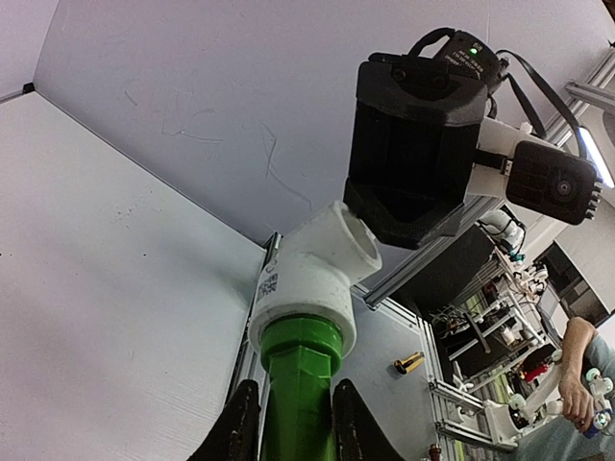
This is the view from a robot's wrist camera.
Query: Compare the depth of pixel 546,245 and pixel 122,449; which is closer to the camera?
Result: Pixel 122,449
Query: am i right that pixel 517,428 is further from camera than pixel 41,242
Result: Yes
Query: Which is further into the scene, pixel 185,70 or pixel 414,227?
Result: Pixel 185,70
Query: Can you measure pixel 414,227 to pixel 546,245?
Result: 640.1 cm
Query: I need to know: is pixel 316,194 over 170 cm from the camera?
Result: No
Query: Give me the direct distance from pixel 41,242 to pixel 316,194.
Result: 53.5 cm
